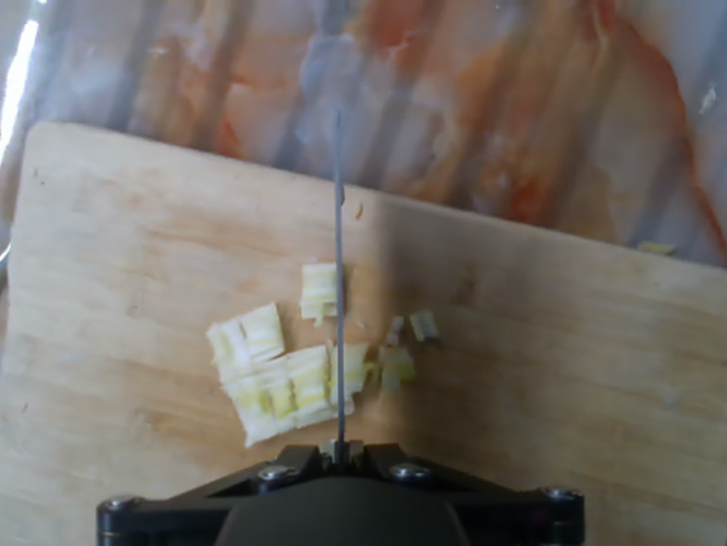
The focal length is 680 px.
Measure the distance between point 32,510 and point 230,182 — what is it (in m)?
0.181

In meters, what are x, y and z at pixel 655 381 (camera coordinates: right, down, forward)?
(0.120, 0.045, 0.286)

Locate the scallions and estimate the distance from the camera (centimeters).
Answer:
(287, 376), 29.9 centimeters

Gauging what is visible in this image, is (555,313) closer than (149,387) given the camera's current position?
Yes

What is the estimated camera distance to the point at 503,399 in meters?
0.293

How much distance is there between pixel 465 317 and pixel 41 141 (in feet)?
0.661

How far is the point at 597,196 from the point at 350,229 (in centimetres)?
10.7

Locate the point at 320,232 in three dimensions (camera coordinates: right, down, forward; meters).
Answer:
(-0.019, -0.017, 0.293)

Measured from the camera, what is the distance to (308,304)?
296mm

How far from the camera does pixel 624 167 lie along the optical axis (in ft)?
0.960

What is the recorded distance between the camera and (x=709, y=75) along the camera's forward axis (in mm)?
285

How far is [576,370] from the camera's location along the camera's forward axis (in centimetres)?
28.8

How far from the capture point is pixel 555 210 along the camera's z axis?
29.7 centimetres

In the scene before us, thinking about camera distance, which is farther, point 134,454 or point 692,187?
point 134,454

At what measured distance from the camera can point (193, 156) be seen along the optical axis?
11.67 inches

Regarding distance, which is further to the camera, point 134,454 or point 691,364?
point 134,454

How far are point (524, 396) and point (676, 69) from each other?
15.0 cm

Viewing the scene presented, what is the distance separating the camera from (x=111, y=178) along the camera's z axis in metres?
0.300
